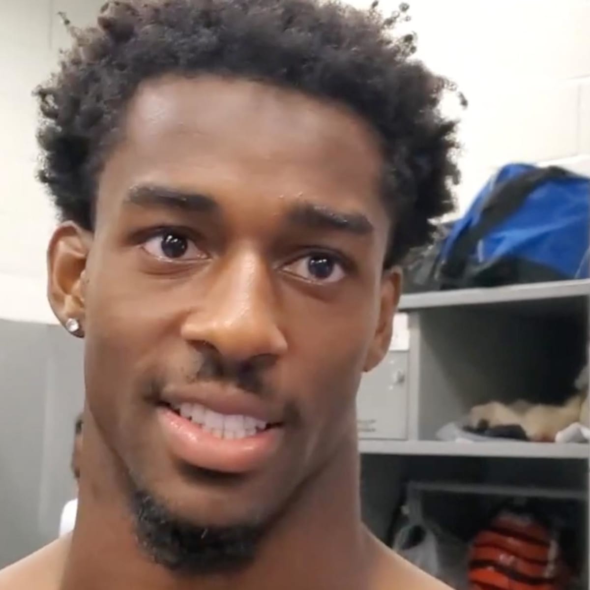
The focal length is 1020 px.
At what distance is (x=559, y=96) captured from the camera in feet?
6.83

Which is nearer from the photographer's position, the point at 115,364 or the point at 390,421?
the point at 115,364

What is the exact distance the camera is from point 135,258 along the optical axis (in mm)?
650

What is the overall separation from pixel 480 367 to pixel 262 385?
48.8 inches

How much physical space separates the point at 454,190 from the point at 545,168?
2.89 ft

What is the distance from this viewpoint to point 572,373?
74.0 inches

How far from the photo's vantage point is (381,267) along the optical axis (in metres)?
0.71

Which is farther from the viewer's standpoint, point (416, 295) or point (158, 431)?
point (416, 295)

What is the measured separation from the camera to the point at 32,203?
268 cm

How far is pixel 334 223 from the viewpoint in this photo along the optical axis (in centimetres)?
66

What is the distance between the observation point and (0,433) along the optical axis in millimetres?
2537

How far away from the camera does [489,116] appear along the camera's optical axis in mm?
2195

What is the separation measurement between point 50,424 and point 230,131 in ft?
6.93

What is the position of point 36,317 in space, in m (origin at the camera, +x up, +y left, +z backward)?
(-0.06, 0.67, -2.65)

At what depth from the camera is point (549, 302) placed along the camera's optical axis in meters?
1.55

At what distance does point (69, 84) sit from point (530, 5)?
161 centimetres

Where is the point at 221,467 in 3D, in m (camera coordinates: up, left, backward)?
(-0.10, 0.04, -0.60)

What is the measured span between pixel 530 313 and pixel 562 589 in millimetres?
463

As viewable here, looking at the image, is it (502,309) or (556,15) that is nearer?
(502,309)

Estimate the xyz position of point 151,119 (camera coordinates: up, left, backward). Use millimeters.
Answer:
(117, 96, -681)

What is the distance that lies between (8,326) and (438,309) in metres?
1.29

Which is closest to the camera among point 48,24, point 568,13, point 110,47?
point 110,47

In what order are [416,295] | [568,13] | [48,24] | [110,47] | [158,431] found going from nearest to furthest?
1. [158,431]
2. [110,47]
3. [416,295]
4. [568,13]
5. [48,24]
